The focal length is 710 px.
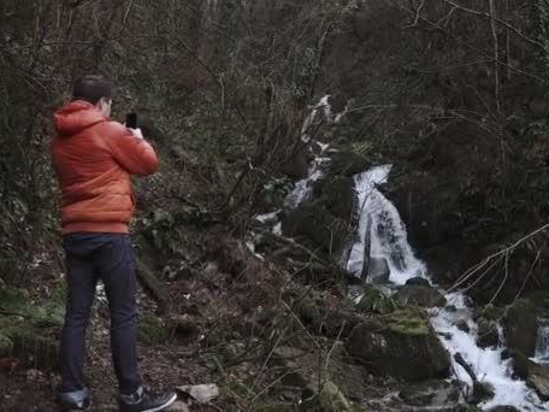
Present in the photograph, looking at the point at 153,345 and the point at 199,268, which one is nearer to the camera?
the point at 153,345

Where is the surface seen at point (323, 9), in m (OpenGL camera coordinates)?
(0.96, 3.88, -14.00)

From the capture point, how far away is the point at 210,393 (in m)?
4.81

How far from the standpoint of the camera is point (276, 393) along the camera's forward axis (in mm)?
5993

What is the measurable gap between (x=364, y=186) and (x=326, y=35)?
5.04m

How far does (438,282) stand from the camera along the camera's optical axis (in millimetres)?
14658

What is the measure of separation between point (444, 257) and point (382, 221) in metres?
1.80

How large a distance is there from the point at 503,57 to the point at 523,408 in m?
8.42

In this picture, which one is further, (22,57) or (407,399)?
(407,399)

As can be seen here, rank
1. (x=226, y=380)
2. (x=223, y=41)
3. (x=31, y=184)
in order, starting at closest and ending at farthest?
(x=226, y=380)
(x=31, y=184)
(x=223, y=41)

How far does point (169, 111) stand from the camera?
46.4ft

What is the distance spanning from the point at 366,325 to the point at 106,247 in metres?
6.26

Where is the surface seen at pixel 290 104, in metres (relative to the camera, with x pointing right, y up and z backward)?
(0.23, 1.44, -10.04)

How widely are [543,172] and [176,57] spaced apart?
24.6 ft

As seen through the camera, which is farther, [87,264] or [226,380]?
[226,380]

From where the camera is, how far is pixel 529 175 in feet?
47.1

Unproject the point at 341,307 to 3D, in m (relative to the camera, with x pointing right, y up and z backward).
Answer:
(0.80, -1.21, -8.44)

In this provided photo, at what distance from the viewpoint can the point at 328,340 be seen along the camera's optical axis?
8.47 metres

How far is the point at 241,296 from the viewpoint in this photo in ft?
27.5

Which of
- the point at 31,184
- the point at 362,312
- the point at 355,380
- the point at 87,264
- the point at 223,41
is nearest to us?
the point at 87,264

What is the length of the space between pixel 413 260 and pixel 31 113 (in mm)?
10702

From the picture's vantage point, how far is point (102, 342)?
5495 mm

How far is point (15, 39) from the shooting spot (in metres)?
6.15
